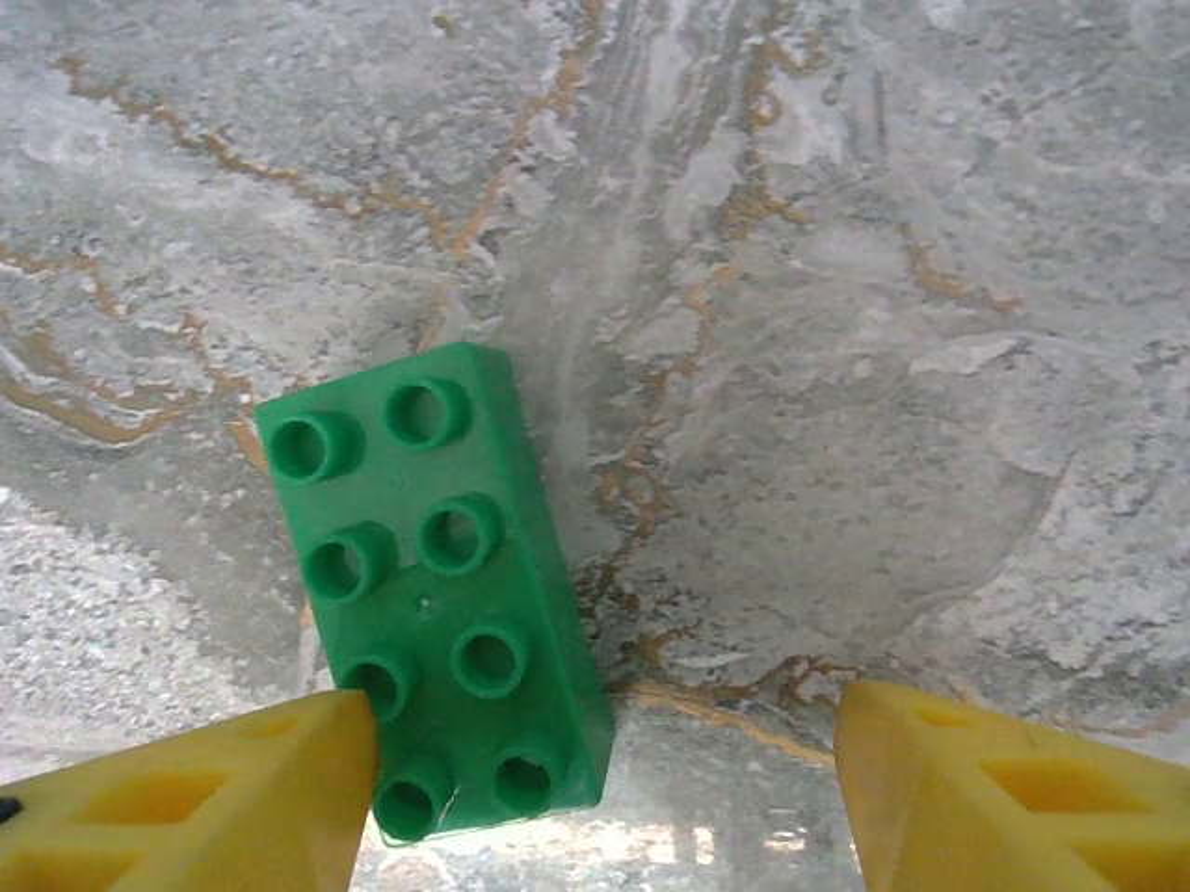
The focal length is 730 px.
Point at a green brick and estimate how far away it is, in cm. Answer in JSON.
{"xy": [402, 465], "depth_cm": 9.6}
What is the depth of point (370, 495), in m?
0.097
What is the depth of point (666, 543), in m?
0.111
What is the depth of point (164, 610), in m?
0.121
